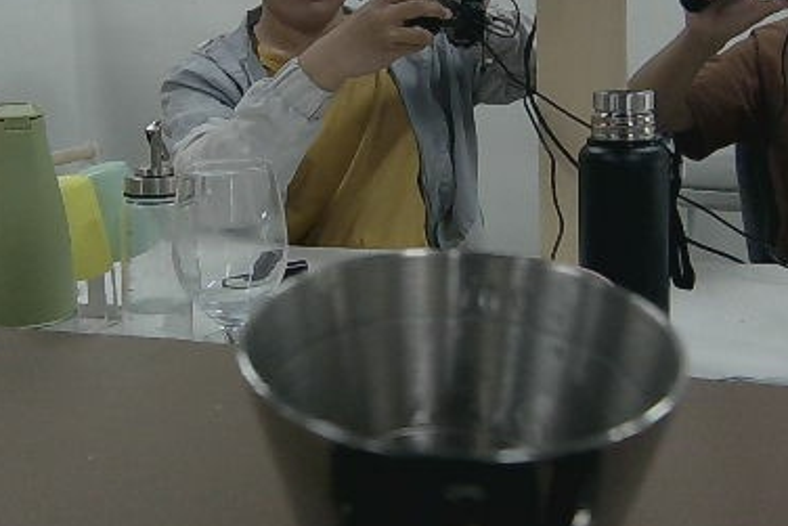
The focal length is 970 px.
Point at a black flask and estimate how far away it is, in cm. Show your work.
Location: (623, 158)
Endpoints: (579, 201), (669, 201)
Apparent size = 669 − 579 = 90 px
Real size ≈ 6.8 cm
Distance from the camera = focal length × real size ÷ apparent size = 970 × 6.8 ÷ 90 = 73.3 cm
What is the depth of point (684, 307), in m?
0.963
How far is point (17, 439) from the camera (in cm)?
43.5
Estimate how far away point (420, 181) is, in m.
1.412
